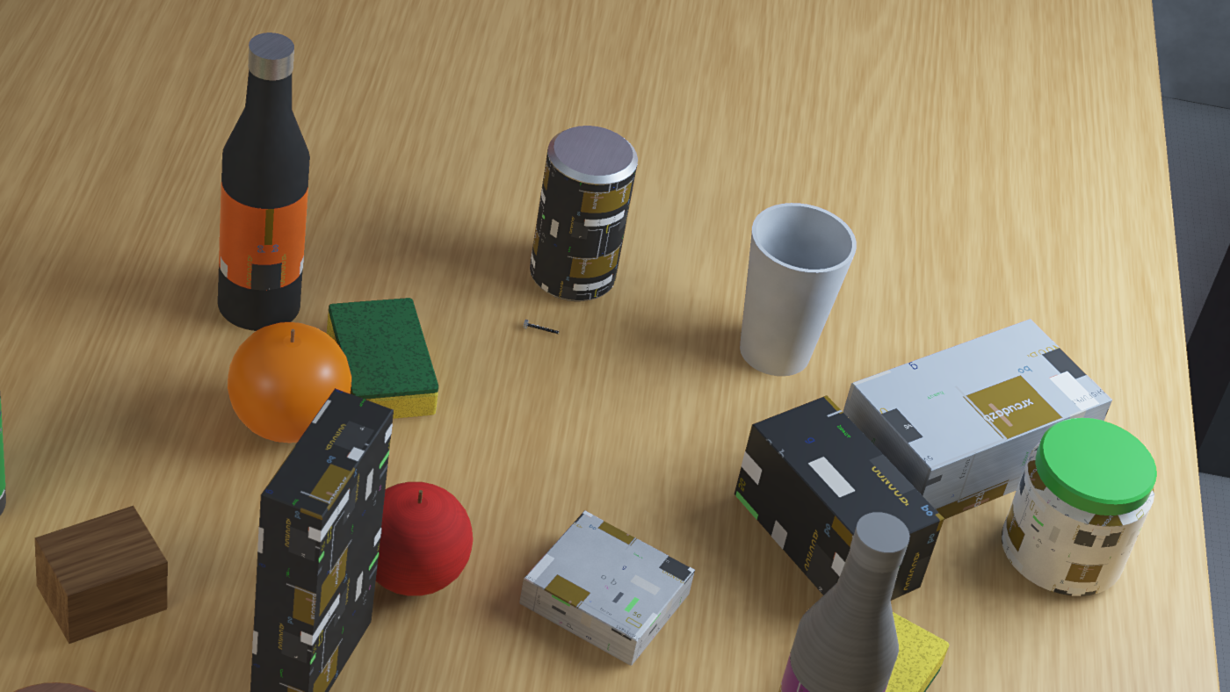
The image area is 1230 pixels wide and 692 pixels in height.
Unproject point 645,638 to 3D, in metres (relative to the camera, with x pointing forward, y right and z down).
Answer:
(1.485, 0.019, 0.188)

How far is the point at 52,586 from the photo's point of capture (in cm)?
143.0

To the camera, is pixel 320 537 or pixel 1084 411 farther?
pixel 1084 411

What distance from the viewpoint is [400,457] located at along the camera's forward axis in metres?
1.592

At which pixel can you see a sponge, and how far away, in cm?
(386, 354), 162.4 cm

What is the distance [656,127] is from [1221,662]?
115.5cm

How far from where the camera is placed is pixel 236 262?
1.624 m

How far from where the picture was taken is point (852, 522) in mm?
1509

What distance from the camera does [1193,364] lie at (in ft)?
9.763

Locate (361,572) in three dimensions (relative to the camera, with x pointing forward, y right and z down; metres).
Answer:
(1.411, -0.155, 0.138)

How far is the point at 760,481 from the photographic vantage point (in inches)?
62.08

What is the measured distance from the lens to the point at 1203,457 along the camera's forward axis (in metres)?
2.881

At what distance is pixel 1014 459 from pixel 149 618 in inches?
23.75

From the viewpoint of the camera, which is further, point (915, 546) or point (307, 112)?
point (307, 112)

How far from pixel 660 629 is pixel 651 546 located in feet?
0.184

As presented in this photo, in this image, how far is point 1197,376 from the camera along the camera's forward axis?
294.4 cm

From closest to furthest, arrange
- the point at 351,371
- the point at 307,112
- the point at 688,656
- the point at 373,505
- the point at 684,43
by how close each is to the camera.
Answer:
the point at 373,505
the point at 688,656
the point at 351,371
the point at 307,112
the point at 684,43

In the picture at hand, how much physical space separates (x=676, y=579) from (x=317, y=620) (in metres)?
0.269
